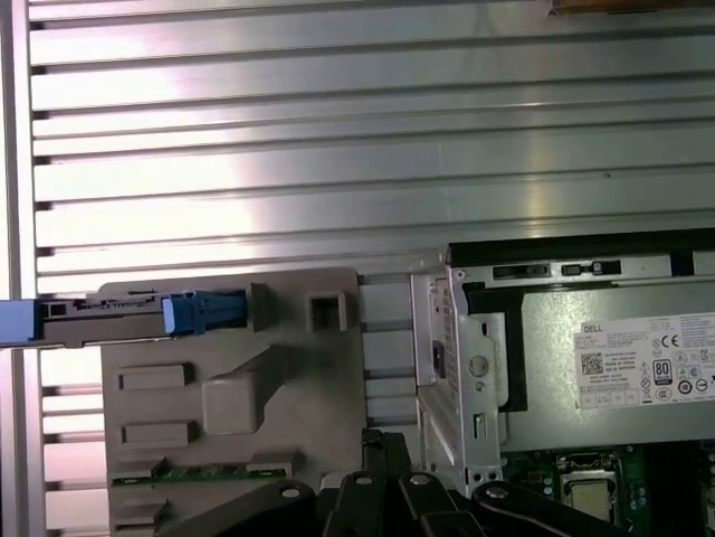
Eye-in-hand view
additional distance the surface at (406, 420) beyond the surface at (504, 356): 17 cm.
depth of the surface at (137, 341): 22 cm.
distance from camera to the surface at (644, 214): 37 cm.
lens-to-surface at (58, 92) distance: 38 cm.
the surface at (644, 50)–the surface at (406, 420) distance: 38 cm.
the surface at (188, 402) range from camera: 36 cm.
the surface at (644, 50) depth (from camera): 38 cm.
